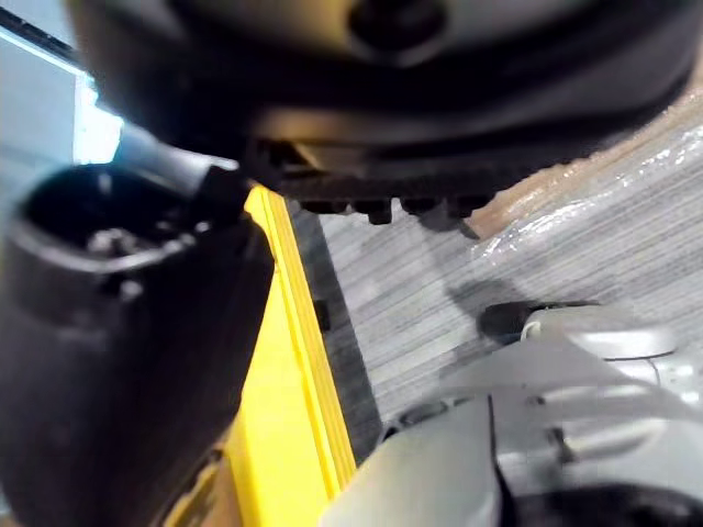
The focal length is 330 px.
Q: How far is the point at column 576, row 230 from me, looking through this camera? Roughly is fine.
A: Somewhere near 55 centimeters.
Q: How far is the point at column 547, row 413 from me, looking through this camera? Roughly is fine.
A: Somewhere near 10 centimeters.
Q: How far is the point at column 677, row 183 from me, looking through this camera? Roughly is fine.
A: Somewhere near 50 centimeters.
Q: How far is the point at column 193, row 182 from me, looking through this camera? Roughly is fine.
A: Somewhere near 5 centimeters.
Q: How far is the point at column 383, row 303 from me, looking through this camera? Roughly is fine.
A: Somewhere near 70 centimeters.
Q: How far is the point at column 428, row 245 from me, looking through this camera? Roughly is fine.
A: Somewhere near 67 centimeters.
